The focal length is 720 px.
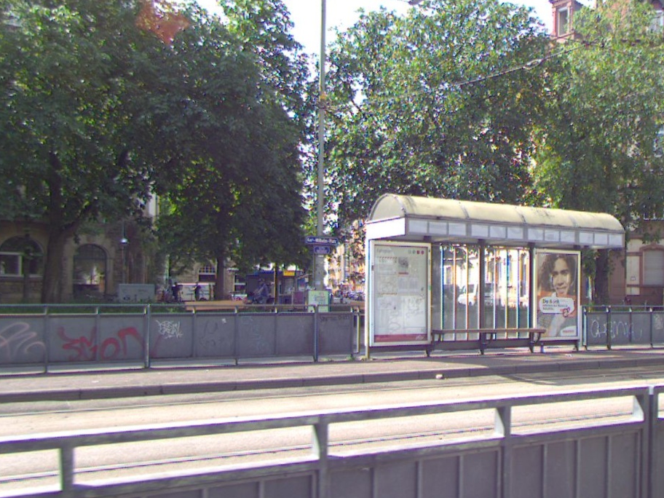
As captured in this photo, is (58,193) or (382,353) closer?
(382,353)

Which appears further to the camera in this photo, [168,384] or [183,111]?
[183,111]

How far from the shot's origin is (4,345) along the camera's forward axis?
419 inches

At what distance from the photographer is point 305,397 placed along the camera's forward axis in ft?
29.7

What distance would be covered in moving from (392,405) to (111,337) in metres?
4.97

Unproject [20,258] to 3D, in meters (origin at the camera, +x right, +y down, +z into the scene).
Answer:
(-14.17, 0.43, 34.36)

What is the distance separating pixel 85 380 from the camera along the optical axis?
31.3 ft

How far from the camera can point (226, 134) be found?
2068 centimetres

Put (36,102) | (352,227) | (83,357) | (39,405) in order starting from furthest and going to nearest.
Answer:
(352,227)
(36,102)
(83,357)
(39,405)

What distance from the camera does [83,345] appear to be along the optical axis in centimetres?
1115

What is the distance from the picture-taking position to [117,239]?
131 feet

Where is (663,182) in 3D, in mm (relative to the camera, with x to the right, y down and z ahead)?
(12097, -2340, 25245)

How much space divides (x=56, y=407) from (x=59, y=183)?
1773 cm

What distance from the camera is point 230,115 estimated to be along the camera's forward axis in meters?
19.5

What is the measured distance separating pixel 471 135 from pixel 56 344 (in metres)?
20.5

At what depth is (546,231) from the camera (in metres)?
13.3

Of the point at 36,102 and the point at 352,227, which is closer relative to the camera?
the point at 36,102

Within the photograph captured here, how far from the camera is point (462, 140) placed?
939 inches

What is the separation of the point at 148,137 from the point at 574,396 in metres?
17.5

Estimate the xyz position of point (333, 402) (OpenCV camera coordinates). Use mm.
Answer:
(31, 1825, 8843)

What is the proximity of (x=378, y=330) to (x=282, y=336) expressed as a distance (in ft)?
6.16

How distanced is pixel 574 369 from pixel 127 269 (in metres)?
32.1

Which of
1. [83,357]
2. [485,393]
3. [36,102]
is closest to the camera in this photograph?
[485,393]
